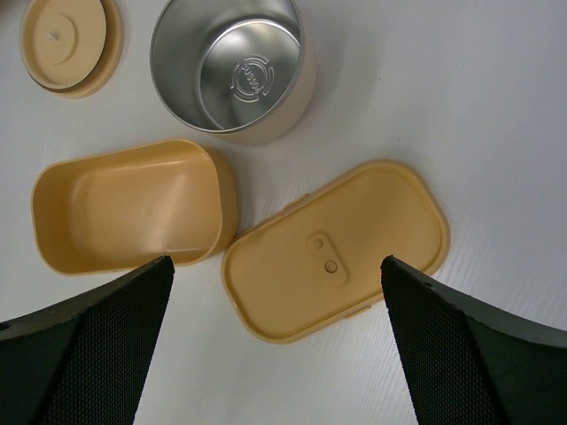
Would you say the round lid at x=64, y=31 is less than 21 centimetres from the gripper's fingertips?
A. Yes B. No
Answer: B
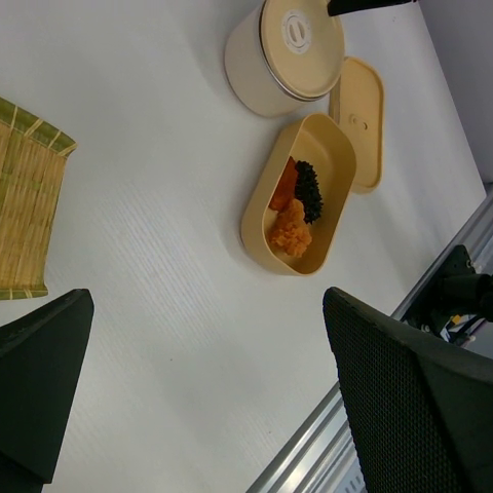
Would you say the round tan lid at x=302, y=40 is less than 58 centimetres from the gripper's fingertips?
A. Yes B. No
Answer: A
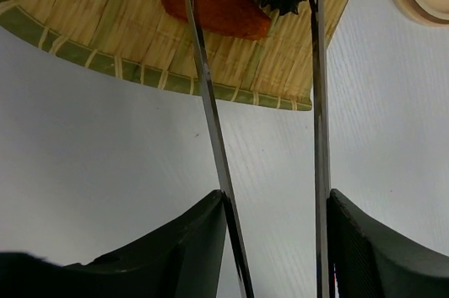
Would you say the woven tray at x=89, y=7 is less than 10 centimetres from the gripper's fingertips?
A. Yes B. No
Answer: B
